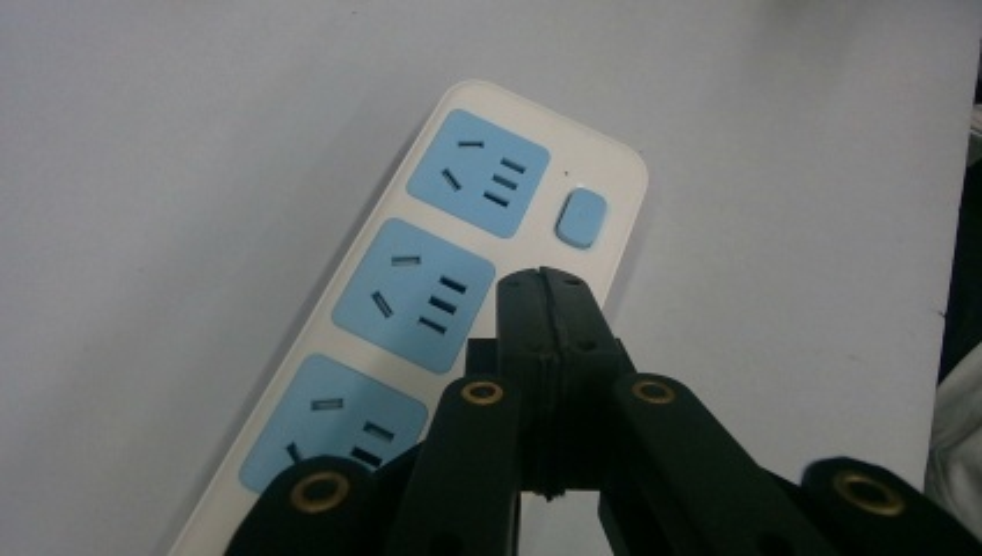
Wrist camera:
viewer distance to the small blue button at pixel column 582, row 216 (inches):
6
